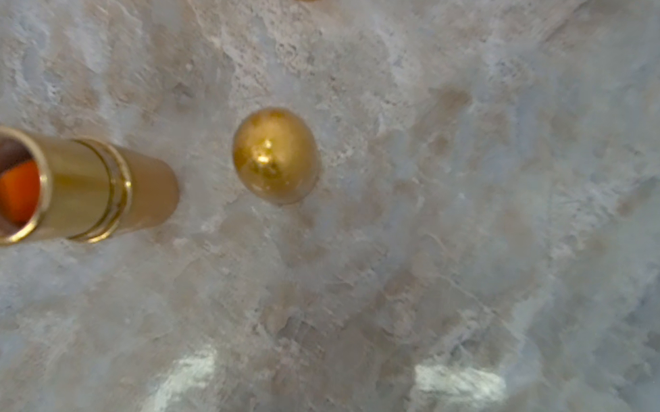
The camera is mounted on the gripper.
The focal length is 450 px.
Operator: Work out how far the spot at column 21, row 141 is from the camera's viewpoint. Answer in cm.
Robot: Around 6.3 cm
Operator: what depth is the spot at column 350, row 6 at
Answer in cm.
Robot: Around 12.2 cm
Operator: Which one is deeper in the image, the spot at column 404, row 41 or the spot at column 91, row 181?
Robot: The spot at column 404, row 41
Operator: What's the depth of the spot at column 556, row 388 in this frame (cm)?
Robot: Around 12.3 cm
